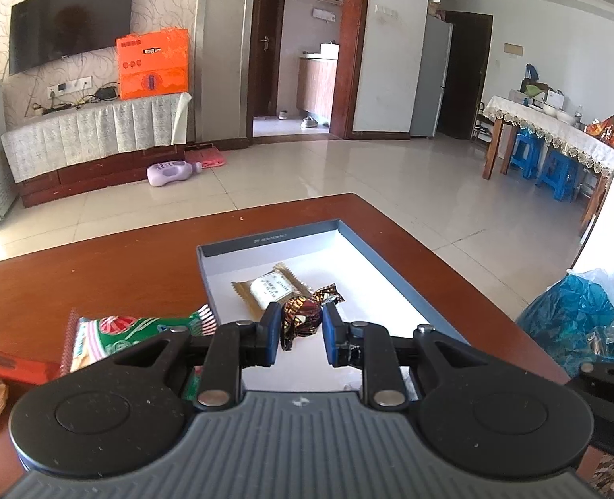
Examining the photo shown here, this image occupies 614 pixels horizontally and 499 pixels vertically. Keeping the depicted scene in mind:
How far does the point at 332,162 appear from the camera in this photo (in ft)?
6.595

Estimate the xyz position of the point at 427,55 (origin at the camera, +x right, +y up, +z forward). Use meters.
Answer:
(1.286, 2.039, 2.444)

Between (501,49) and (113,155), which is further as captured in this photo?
(501,49)

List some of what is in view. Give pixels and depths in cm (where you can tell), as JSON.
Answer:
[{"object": "brown foil-wrapped candy", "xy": [301, 315], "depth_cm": 14.5}, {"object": "gold-brown cracker pack", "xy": [269, 290], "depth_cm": 25.5}, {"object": "red bar", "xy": [13, 369]}, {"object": "brown table", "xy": [104, 281], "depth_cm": 27.9}, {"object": "green-and-white chips bag", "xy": [132, 329], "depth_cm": 16.0}, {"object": "blue plastic bag", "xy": [569, 321]}]

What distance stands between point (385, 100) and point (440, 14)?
1414 millimetres

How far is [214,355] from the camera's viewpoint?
8.2cm

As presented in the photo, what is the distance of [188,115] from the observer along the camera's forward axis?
179.5 cm

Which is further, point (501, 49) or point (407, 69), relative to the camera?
point (501, 49)

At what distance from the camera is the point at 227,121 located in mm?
1963

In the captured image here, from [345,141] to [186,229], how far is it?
2400 millimetres

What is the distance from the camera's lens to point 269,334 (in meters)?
0.109

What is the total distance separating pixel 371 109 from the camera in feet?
8.276

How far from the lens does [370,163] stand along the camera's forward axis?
208.5 cm

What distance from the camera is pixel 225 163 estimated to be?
183.2 centimetres

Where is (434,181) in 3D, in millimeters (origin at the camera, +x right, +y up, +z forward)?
(917, 476, 1937)

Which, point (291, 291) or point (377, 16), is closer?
point (291, 291)

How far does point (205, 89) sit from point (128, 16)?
2.658ft

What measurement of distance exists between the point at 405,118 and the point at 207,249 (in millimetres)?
3073
